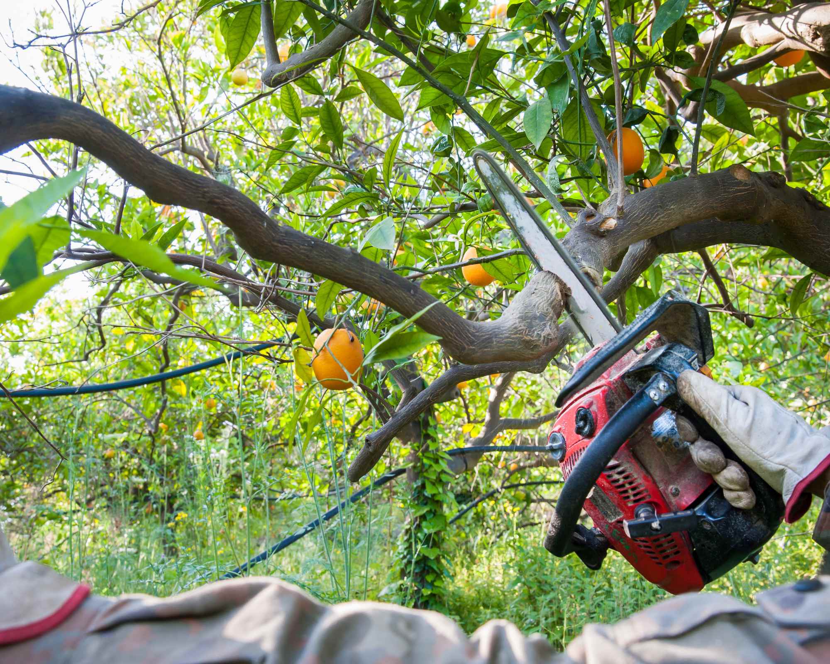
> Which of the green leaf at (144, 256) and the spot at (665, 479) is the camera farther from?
Farther: the spot at (665, 479)
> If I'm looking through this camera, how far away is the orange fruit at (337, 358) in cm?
Its depth is about 116.2 centimeters.
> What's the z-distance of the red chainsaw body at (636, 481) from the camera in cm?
About 99.3 centimeters.
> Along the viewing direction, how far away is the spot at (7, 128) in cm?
I'd estimate 71.5 centimeters.
